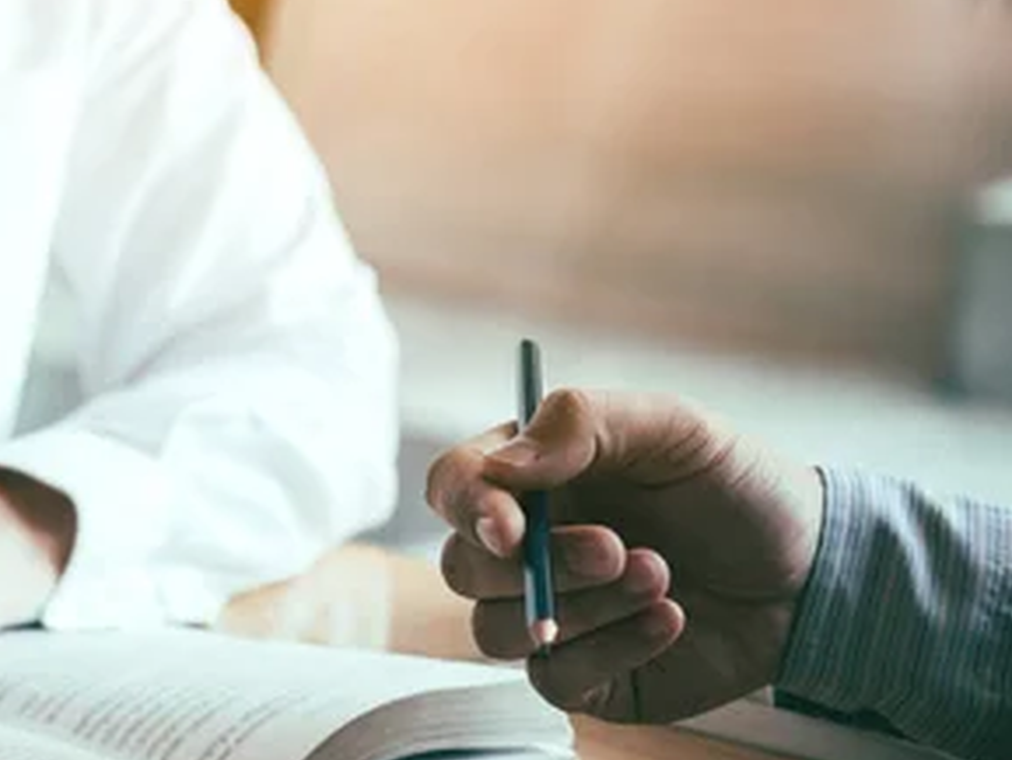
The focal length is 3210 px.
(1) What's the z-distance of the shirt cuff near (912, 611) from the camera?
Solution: 970 mm.
